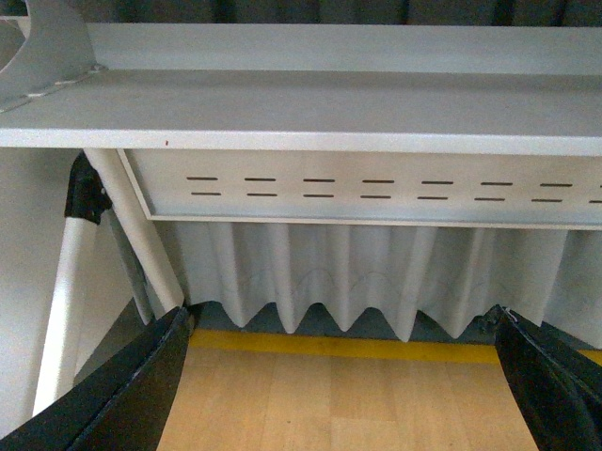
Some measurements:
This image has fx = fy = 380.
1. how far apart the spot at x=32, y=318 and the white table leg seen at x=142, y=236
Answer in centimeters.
17.8
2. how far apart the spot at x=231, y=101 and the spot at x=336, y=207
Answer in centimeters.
25.0
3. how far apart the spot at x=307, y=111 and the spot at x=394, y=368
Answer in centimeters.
55.1
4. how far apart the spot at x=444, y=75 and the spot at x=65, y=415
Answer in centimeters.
54.6
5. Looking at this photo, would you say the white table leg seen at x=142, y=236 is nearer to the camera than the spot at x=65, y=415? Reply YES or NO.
NO
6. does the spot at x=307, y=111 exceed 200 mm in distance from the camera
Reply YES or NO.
YES
